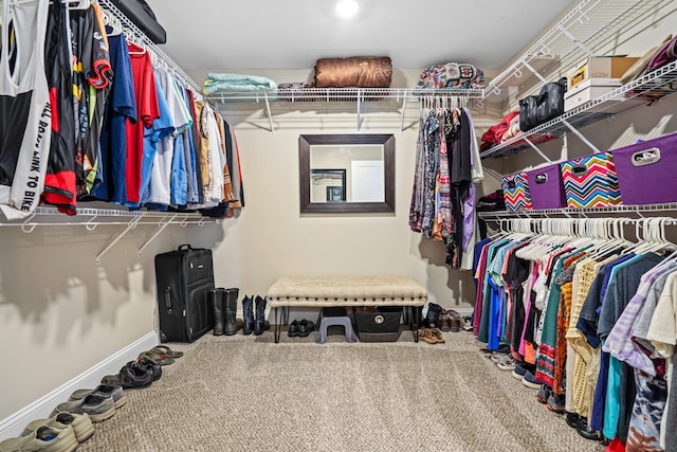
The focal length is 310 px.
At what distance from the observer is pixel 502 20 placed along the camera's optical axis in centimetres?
219

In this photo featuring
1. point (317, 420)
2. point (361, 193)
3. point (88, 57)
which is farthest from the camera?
point (361, 193)

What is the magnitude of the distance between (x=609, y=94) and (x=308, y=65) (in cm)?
224

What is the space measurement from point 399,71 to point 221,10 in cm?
158

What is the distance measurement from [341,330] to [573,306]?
175cm

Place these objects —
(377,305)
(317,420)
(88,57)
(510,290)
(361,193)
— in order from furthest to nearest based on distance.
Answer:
(361,193) > (377,305) > (510,290) > (317,420) > (88,57)

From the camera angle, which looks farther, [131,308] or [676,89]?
[131,308]

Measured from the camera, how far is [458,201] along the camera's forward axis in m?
2.43

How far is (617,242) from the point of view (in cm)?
144

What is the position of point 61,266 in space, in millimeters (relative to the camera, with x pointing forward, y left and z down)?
(1617, 1461, 212)

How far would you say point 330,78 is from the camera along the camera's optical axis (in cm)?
256

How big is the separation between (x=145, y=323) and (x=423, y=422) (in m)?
2.04

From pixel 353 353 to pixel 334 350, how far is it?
0.15 m

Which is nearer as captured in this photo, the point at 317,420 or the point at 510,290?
the point at 317,420

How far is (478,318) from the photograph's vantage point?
222 cm

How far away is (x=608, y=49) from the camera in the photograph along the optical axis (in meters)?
1.79

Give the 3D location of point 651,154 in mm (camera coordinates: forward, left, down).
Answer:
(1163, -1187, -273)

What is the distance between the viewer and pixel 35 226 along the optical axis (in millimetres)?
1457

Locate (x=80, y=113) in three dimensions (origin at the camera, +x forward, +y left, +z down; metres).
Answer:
(1.15, 0.97, -0.42)

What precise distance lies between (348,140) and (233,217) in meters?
1.30

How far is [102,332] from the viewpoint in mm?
1882

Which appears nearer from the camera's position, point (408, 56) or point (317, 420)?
point (317, 420)

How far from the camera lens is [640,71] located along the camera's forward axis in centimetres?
129
